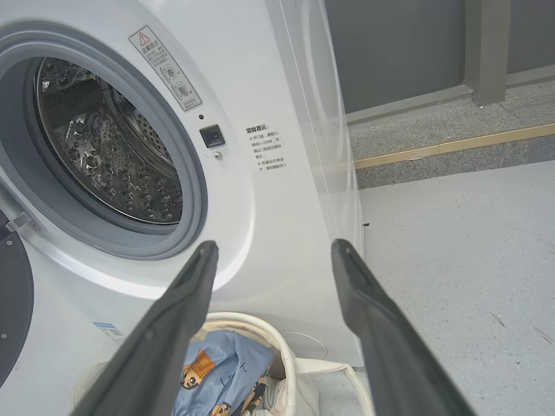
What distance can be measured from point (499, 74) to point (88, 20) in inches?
47.37

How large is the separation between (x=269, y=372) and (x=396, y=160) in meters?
0.74

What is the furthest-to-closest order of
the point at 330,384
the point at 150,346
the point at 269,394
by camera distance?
the point at 330,384 → the point at 269,394 → the point at 150,346

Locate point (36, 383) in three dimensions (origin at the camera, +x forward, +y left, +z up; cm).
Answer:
(75.5, 67.5, -49.1)

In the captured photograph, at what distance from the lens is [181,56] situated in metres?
0.27

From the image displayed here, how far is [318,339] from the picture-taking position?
46.9 centimetres

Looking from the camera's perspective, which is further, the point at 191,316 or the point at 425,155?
the point at 425,155

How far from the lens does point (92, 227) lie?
0.49m

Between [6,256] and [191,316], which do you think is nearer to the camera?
[191,316]

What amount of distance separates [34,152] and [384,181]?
0.91m

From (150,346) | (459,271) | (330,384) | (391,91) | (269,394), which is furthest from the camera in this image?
(391,91)

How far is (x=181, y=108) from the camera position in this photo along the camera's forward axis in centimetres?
30.0

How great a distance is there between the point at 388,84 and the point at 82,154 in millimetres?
1028

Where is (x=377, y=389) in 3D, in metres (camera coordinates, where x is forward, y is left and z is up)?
(0.068, -0.024, -0.044)

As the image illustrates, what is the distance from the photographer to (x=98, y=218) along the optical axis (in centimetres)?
50.9

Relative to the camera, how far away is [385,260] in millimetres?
723

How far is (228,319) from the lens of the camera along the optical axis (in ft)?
1.51

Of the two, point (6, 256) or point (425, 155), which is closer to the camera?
point (6, 256)

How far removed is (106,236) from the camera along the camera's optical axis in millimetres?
493

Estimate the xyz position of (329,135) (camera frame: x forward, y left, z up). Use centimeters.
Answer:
(39.7, -7.2, 10.0)

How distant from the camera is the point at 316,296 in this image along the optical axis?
40.5 cm

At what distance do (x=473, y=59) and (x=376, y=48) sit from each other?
1.087ft

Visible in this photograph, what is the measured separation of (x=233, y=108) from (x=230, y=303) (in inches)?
12.59
